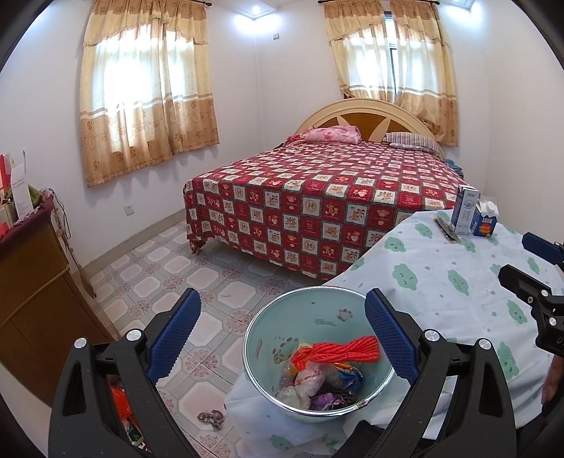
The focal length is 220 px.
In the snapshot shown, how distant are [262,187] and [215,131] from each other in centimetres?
170.3

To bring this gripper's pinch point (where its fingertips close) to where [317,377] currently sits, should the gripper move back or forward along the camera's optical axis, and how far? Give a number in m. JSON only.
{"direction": "forward", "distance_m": 0.162}

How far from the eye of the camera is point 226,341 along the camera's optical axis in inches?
35.96

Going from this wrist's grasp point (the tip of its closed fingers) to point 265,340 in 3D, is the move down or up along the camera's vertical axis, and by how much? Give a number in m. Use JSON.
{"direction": "down", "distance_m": 0.152}

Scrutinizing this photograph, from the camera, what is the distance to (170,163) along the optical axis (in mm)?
1911

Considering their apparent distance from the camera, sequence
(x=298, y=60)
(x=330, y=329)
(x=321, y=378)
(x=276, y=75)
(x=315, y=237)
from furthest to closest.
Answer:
1. (x=276, y=75)
2. (x=298, y=60)
3. (x=315, y=237)
4. (x=330, y=329)
5. (x=321, y=378)

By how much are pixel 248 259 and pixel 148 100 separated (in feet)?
5.587

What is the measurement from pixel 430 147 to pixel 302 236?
5.928 feet

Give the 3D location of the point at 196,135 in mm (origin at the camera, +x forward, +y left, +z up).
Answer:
(2039, 925, 1037)

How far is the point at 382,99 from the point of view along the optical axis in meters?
2.077

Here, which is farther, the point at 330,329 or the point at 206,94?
the point at 206,94

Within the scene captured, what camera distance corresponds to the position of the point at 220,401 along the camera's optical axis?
0.640m

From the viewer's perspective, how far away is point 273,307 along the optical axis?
341 millimetres

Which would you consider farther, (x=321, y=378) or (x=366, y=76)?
(x=366, y=76)

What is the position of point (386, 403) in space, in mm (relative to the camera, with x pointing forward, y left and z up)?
(200, -140, -233)

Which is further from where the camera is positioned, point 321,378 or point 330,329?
point 330,329

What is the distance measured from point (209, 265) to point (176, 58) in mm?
2087

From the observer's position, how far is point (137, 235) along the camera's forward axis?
68.65 inches

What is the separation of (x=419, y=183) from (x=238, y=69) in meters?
2.735

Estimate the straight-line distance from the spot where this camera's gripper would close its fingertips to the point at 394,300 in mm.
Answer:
272

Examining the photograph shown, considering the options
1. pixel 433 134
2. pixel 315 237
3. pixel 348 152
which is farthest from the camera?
pixel 433 134

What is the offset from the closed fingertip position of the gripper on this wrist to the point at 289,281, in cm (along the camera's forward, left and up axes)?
(112.9, -4.2, -25.8)

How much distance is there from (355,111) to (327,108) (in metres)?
0.380

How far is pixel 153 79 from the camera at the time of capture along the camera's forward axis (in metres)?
1.375

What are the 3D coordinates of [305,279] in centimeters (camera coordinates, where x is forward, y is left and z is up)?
(126.9, -13.4, -28.1)

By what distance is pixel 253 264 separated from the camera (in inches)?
56.11

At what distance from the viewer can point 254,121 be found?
9.246 ft
